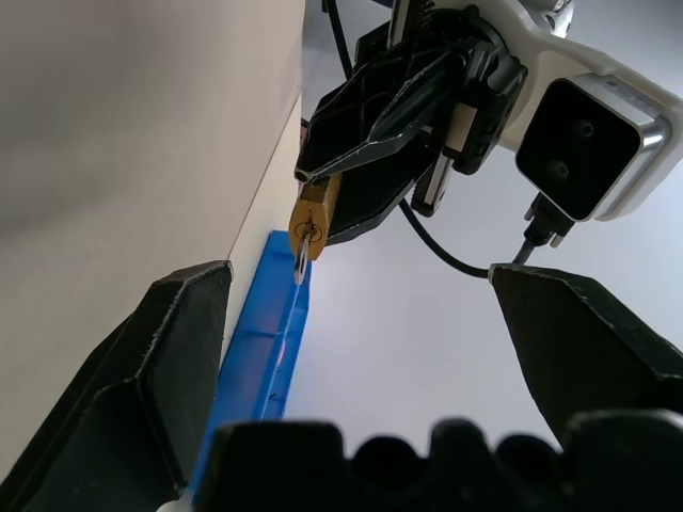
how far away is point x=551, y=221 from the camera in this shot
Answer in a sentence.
Point x=551, y=221 sits about 0.173 metres away.

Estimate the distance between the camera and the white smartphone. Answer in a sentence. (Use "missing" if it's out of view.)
missing

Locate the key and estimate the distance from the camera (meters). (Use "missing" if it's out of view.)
x=302, y=257, 0.118 metres

